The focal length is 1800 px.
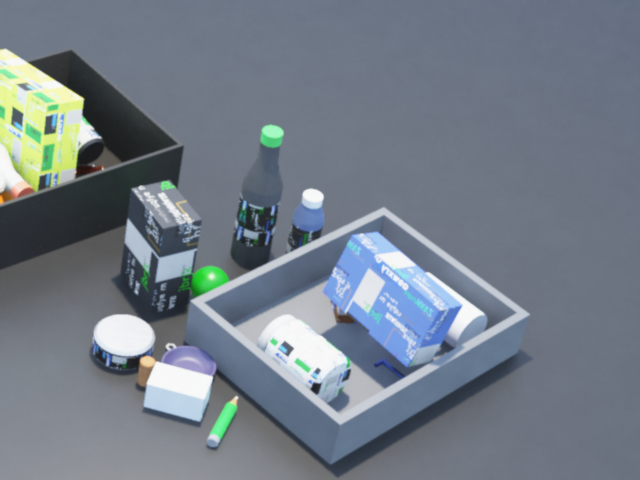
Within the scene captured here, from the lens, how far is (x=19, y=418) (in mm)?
2394

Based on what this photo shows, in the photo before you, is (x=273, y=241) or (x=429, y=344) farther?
(x=273, y=241)

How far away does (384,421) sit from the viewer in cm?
247.3

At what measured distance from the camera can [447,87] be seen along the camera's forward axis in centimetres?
322.3

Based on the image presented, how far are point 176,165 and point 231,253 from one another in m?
0.160

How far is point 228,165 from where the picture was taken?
292.3 centimetres

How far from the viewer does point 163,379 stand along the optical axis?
2.437 meters

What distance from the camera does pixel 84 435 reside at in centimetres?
239.0

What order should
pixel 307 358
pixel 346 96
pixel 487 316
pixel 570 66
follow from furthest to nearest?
pixel 570 66, pixel 346 96, pixel 487 316, pixel 307 358

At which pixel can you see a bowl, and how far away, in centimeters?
(190, 360), 253.5 centimeters

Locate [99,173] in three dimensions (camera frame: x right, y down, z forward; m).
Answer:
(-0.324, -0.098, 2.647)

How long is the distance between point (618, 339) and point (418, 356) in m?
0.391

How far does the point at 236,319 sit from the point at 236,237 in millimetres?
151

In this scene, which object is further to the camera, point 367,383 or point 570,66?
point 570,66

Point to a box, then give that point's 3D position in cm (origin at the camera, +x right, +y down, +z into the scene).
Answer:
(178, 391), at (-19.0, 20.4, 242.3)

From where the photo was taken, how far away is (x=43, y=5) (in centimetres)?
320.8

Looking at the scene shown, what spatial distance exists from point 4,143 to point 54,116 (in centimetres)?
12.6

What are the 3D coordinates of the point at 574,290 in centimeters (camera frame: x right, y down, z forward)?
(39.8, 7.9, 281.9)

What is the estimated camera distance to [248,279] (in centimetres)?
258.4
